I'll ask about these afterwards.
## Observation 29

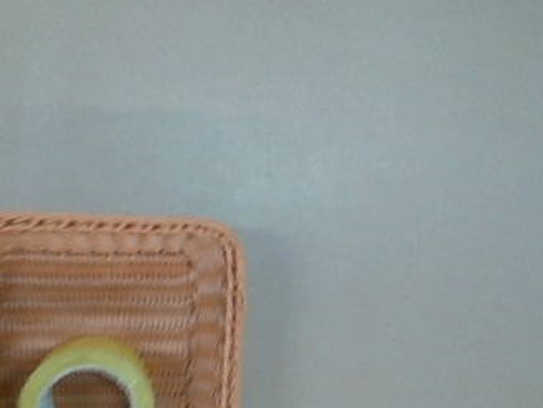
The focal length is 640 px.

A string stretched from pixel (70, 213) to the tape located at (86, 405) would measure 18.1cm.
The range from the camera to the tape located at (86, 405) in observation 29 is 55.0cm.
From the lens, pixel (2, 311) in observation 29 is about 53.6cm away.
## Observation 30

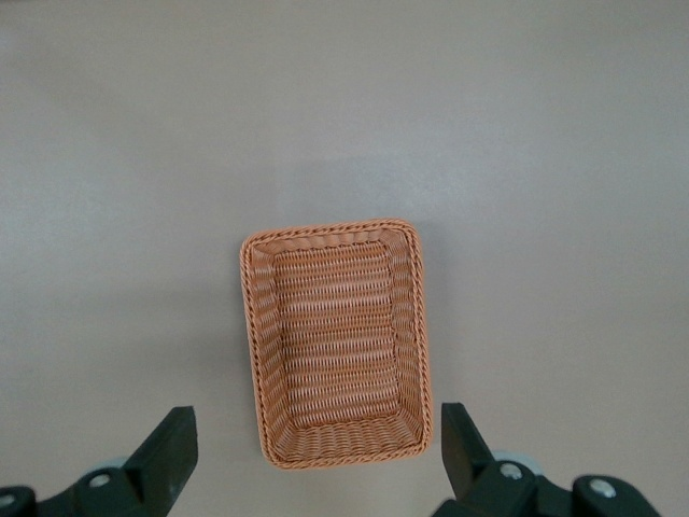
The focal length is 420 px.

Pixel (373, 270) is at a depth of 62.1cm.
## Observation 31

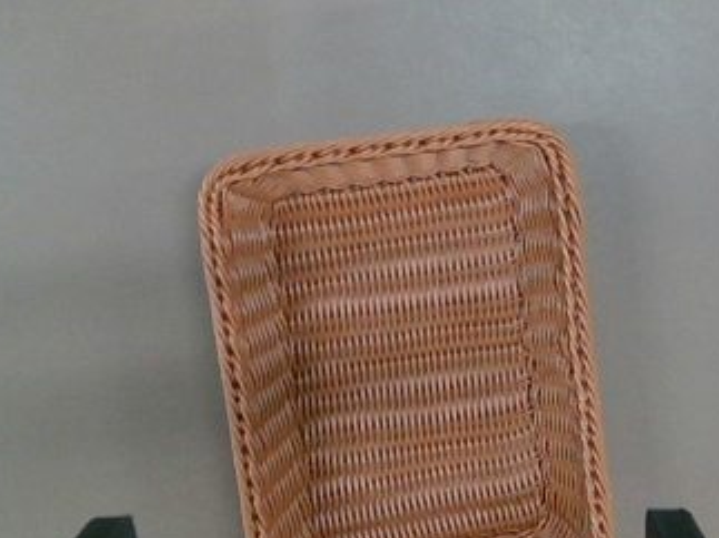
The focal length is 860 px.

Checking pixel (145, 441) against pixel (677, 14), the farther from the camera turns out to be pixel (145, 441).
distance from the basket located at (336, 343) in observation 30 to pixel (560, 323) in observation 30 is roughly 34.5cm
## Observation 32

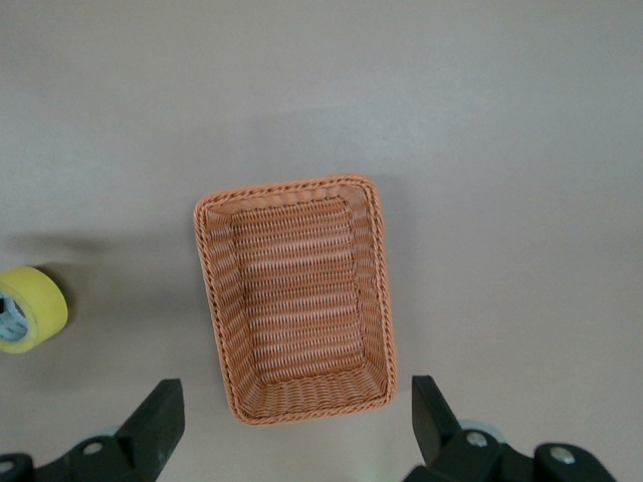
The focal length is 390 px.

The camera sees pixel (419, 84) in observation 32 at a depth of 53.7cm.
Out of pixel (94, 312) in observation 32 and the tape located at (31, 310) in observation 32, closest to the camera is the tape located at (31, 310) in observation 32.
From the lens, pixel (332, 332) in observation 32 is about 59.9cm away.
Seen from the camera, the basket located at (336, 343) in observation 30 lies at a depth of 63.2cm.
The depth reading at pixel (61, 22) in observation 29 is 55.3cm.
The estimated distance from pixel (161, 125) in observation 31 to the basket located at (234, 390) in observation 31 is 19.4cm.
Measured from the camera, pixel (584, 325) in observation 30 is 63.7cm away.
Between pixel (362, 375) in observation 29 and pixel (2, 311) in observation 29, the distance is 33.4cm.
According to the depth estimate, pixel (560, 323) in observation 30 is 63.7cm from the camera.
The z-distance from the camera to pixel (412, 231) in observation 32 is 57.5cm.
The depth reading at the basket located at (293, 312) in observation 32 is 59.2cm.
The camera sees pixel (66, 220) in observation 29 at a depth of 49.9cm.
